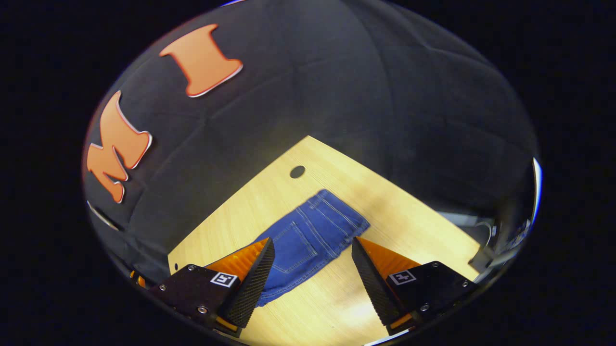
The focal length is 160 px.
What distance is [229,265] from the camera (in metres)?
0.078

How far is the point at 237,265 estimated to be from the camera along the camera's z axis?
0.261ft
